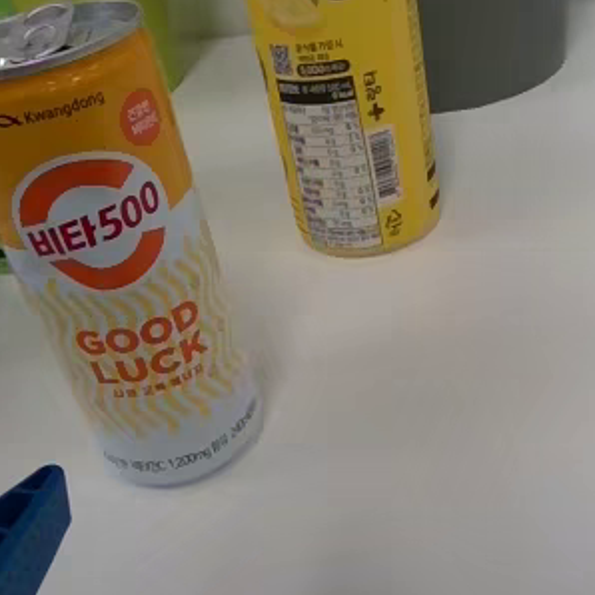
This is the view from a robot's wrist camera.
Can u tell how long the orange can is
5.3 in, roughly.
Quick one: depth of the orange can?
I'd say 6.9 in.
Would you say the orange can is wider than 4 in?
no
